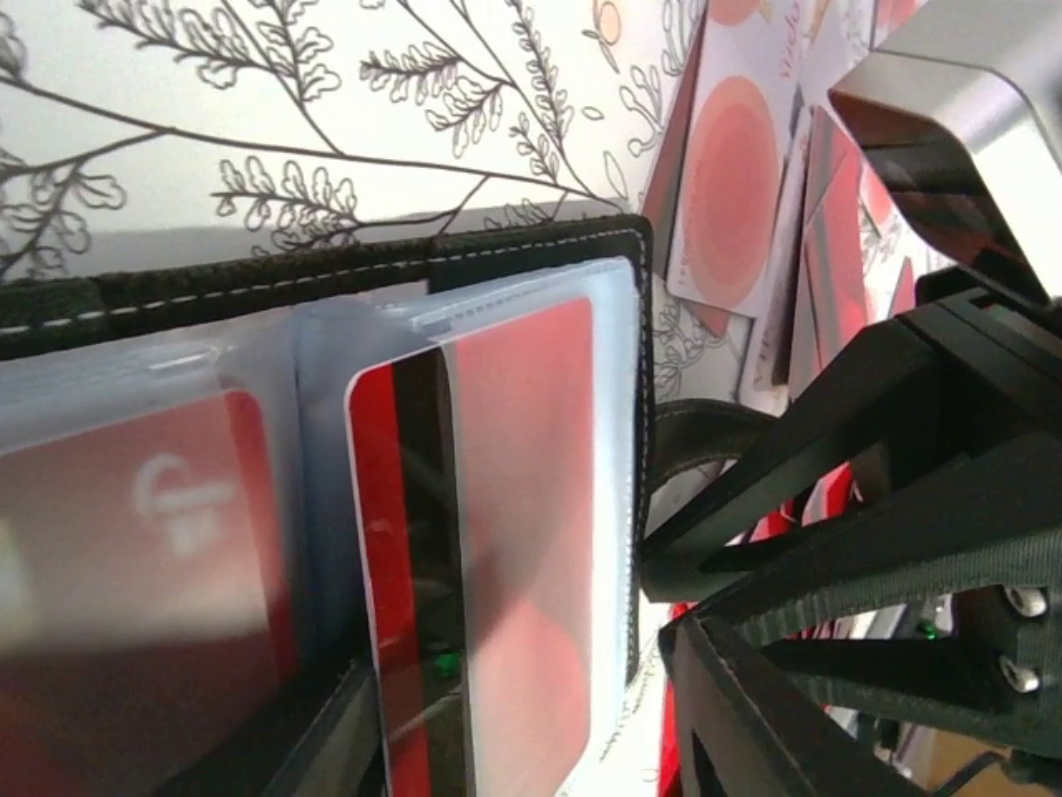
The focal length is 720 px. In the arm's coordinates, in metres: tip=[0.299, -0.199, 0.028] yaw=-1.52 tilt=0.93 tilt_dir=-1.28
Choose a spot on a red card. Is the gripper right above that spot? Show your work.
Red card: at (58, 646)
Spot straight below the gripper: (487, 631)
Error right in the image ~ -0.050 m
Error up in the image ~ 0.024 m, after correcting for the viewing angle (in raw pixels, the point is below the landing spot)
Image right, in the arm's axes = (cos(yaw), sin(yaw)) = (cos(-1.52), sin(-1.52)) = (0.051, -0.999)
Image up, in the arm's axes = (-sin(yaw), cos(yaw)) = (0.999, 0.051)
Move = error right * image right + error up * image up = -0.050 * (0.051, -0.999) + 0.024 * (0.999, 0.051) = (0.021, 0.051) m
New position = tip + move = (0.299, -0.199) + (0.021, 0.051) = (0.320, -0.148) m
Distance to move = sqrt(0.021**2 + 0.051**2) = 0.055 m
Lined up (within 0.02 m)? 0.055 >= 0.02, so no
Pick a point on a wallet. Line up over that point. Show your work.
Wallet: at (191, 474)
Spot straight below the gripper: (487, 631)
Error right in the image ~ -0.037 m
Error up in the image ~ 0.034 m
Image right, in the arm's axes = (cos(yaw), sin(yaw)) = (cos(-1.52), sin(-1.52)) = (0.051, -0.999)
Image up, in the arm's axes = (-sin(yaw), cos(yaw)) = (0.999, 0.051)
Move = error right * image right + error up * image up = -0.037 * (0.051, -0.999) + 0.034 * (0.999, 0.051) = (0.032, 0.039) m
New position = tip + move = (0.299, -0.199) + (0.032, 0.039) = (0.331, -0.160) m
Distance to move = sqrt(0.032**2 + 0.039**2) = 0.050 m
Lined up before the move (within 0.02 m)? 0.050 >= 0.02, so no
